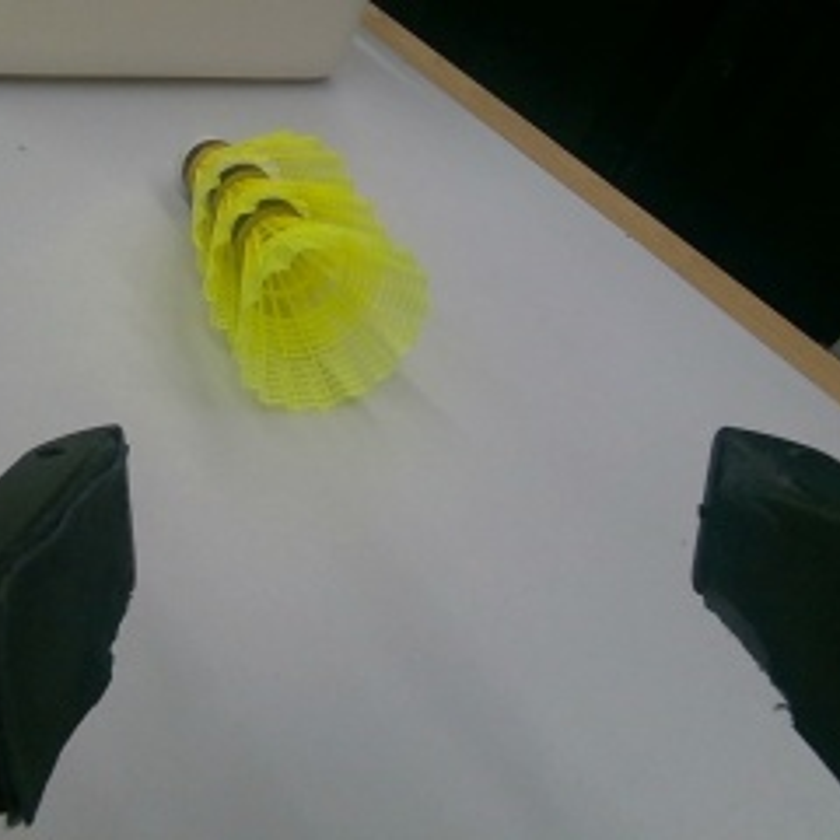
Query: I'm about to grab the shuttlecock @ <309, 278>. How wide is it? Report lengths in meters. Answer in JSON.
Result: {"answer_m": 0.06}
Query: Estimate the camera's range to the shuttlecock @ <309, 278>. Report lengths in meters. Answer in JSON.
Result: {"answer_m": 0.27}
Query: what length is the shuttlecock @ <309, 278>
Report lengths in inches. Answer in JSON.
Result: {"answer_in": 4}
